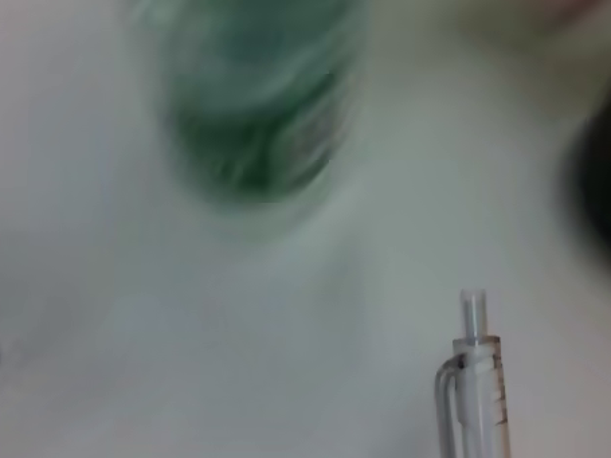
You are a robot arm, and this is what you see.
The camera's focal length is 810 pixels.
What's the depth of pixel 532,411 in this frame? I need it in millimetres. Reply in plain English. Pixel 532,411 sits about 282 mm away.
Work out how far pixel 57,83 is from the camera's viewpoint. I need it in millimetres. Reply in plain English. About 327 mm.
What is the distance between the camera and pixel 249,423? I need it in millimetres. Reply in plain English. The camera is 279 mm from pixel 249,423.
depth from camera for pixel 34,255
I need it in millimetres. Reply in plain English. Roughly 301 mm from the viewpoint.
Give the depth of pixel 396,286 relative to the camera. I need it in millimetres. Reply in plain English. About 298 mm.
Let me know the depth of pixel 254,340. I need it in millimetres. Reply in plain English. Approximately 290 mm.
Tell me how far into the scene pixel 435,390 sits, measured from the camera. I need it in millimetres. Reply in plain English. Looks like 284 mm.
